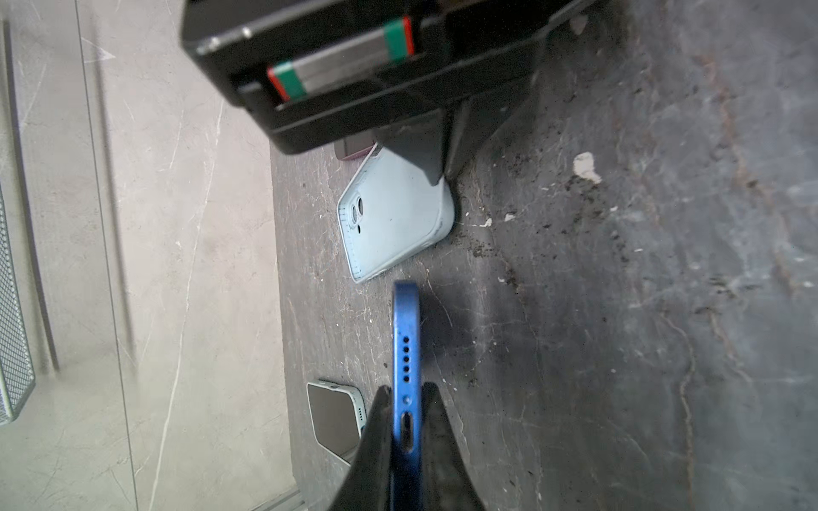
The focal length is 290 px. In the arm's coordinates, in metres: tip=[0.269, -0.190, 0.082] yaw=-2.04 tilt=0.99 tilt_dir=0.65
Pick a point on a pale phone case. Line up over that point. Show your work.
Pale phone case: pixel (396, 213)
Where the gripper would land: (529, 346)
Gap right in the image ~ -0.109 m
Gap up in the image ~ 0.059 m
Image right, in the arm's axes = (cos(yaw), sin(yaw)) = (cos(-2.04), sin(-2.04)) = (-0.452, -0.892)
Image up, in the arm's axes = (-sin(yaw), cos(yaw)) = (0.892, -0.452)
Move = gap right * image right + gap up * image up = -0.109 * (-0.452, -0.892) + 0.059 * (0.892, -0.452) = (0.102, 0.071) m
Goal = tip + move = (0.269, -0.190) + (0.102, 0.071) = (0.371, -0.119) m
Length of the move = sqrt(0.102**2 + 0.071**2) = 0.124 m
Already lined up (within 0.02 m)? 0.124 >= 0.02, so no
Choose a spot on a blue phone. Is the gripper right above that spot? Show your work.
Blue phone: pixel (404, 297)
Where the gripper would land: (529, 346)
Gap right in the image ~ 0.004 m
Gap up in the image ~ 0.036 m
Image right, in the arm's axes = (cos(yaw), sin(yaw)) = (cos(-2.04), sin(-2.04)) = (-0.452, -0.892)
Image up, in the arm's axes = (-sin(yaw), cos(yaw)) = (0.892, -0.452)
Move = gap right * image right + gap up * image up = 0.004 * (-0.452, -0.892) + 0.036 * (0.892, -0.452) = (0.030, -0.020) m
Goal = tip + move = (0.269, -0.190) + (0.030, -0.020) = (0.299, -0.210) m
Length of the move = sqrt(0.030**2 + (-0.020)**2) = 0.036 m
Lined up (within 0.02 m)? 0.036 >= 0.02, so no
